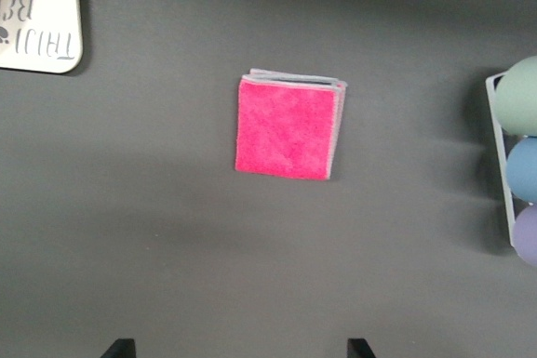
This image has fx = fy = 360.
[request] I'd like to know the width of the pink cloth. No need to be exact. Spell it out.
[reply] twelve centimetres
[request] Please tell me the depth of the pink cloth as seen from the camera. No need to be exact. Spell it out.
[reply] forty-three centimetres
